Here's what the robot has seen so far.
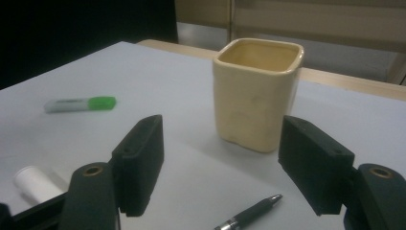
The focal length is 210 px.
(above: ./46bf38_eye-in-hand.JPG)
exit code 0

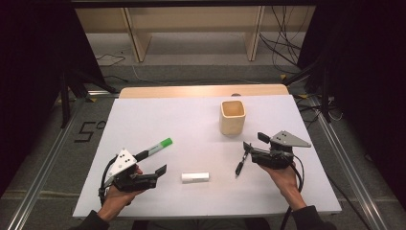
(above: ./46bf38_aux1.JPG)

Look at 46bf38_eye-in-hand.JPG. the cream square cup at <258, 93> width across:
8.4 centimetres
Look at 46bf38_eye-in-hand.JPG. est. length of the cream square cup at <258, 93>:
13.2 centimetres
